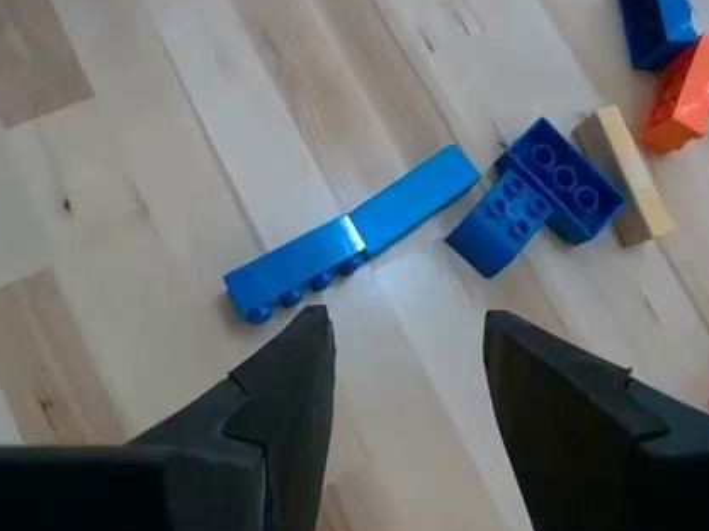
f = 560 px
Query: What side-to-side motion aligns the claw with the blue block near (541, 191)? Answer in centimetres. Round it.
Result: Right 8 centimetres.
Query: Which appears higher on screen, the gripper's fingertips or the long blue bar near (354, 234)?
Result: In the photo, the long blue bar near (354, 234) appears higher than the gripper's fingertips.
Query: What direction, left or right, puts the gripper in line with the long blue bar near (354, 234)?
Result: Left.
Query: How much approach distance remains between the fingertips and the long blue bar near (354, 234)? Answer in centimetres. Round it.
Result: 16 centimetres.
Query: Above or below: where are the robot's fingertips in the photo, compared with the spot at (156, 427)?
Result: In the photo, the robot's fingertips are above the spot at (156, 427).
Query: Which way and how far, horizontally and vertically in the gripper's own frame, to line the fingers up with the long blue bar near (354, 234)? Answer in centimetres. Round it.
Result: Left 1 centimetre, down 4 centimetres.
